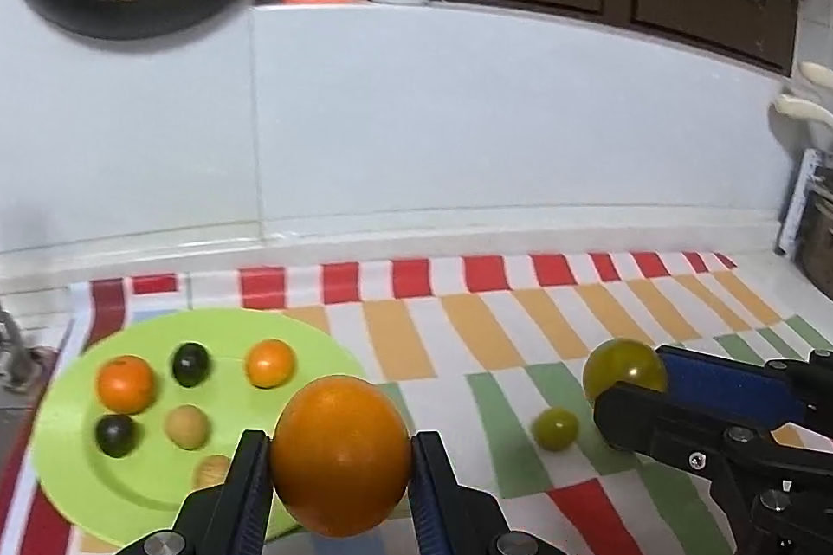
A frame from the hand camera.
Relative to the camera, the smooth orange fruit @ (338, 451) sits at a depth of 110 millimeters.
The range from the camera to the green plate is 271 millimeters.
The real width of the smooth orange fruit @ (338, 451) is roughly 31 millimeters.
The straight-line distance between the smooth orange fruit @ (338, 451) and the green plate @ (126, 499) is 215 millimeters.
